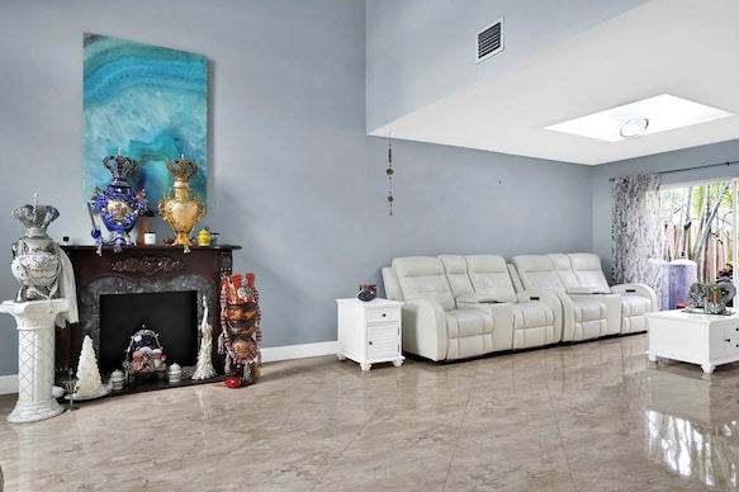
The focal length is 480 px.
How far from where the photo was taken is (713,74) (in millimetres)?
3471

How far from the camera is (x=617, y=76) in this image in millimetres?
3506

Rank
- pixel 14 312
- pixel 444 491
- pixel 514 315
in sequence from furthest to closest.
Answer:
pixel 514 315 > pixel 14 312 > pixel 444 491

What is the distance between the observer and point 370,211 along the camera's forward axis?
17.2 ft

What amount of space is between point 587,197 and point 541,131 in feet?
8.63

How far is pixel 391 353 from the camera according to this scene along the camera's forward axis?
440 cm

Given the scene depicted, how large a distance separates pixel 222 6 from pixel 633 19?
342cm

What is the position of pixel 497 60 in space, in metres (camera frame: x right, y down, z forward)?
(0.91, -1.32, 3.47)

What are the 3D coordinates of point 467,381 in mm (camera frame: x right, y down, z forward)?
(787, 1088, 3880)

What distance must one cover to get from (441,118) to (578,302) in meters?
2.62

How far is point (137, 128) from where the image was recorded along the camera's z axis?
4.00 meters

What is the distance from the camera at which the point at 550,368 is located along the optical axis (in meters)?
4.26

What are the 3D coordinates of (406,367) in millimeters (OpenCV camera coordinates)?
(336, 1104, 4397)

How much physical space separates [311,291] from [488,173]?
112 inches

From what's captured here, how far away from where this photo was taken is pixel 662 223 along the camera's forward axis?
20.8 ft

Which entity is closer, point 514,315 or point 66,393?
point 66,393

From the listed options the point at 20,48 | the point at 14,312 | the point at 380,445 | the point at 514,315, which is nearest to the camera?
the point at 380,445

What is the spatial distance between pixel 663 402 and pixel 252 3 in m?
4.73

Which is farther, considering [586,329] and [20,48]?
[586,329]

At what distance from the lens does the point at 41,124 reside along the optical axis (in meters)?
3.71

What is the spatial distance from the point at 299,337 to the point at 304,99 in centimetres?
236

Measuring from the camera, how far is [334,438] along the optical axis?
2670 millimetres

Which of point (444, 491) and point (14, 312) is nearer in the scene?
point (444, 491)
